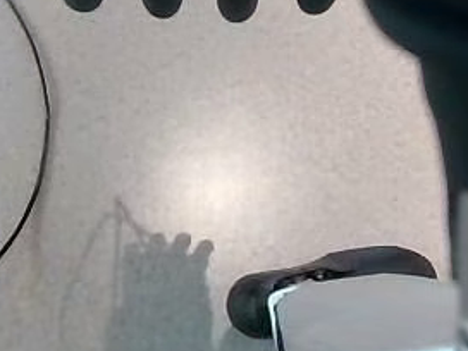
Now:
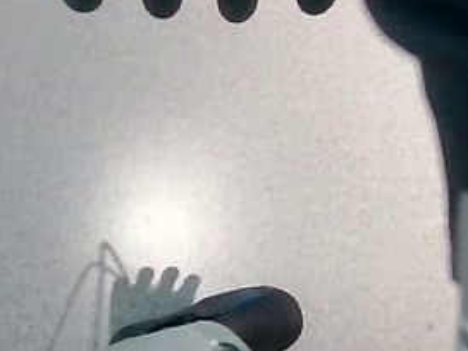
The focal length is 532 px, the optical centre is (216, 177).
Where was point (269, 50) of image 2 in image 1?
out of view
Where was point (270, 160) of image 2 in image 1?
[395, 111]
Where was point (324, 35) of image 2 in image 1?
out of view
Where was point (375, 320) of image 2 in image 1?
out of view
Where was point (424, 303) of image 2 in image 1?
out of view
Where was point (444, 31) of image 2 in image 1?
on the gripper
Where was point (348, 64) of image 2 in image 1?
out of view
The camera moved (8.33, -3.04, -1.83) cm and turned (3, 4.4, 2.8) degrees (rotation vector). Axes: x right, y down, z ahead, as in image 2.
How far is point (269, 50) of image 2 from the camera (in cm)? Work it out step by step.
Same point in image 1: out of view, so can't triangulate
Depth by eye ≈ 65.6 cm
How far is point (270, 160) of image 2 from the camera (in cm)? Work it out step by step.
Same point in image 1: (395, 111)
Lens distortion: small
Corrected for the turn = (395, 111) rotated by (-3, -4.4, -2.8) degrees = (347, 133)
Disparity in x = 347 - 270 = 77 px
Pixels from centre = 347 - 216 = 131 px
Depth = (focal length · move right - pixels from centre · move ahead) / disparity = (532 · 8.33 - 131 · (-1.83)) / 77 = (4431.56 - (-239.73)) / 77 = 4671.29 / 77 = 60.7 cm
